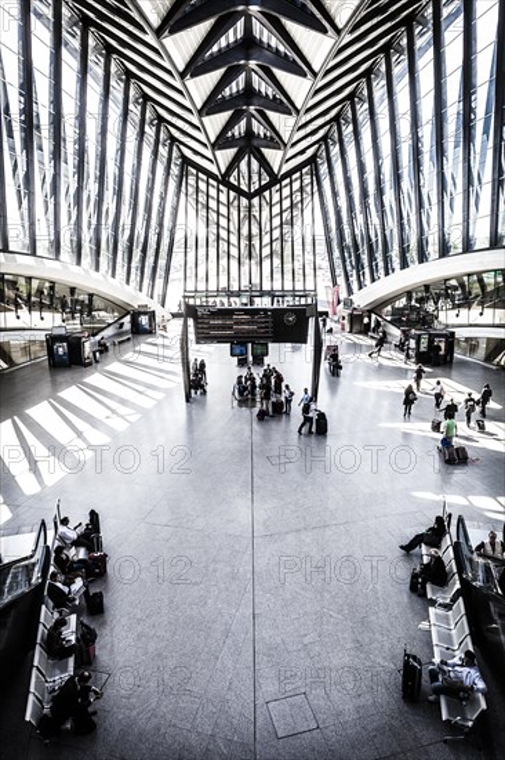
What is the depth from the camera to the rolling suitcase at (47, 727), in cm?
498.8
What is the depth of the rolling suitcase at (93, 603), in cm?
666.0
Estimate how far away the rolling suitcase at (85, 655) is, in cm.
580.9
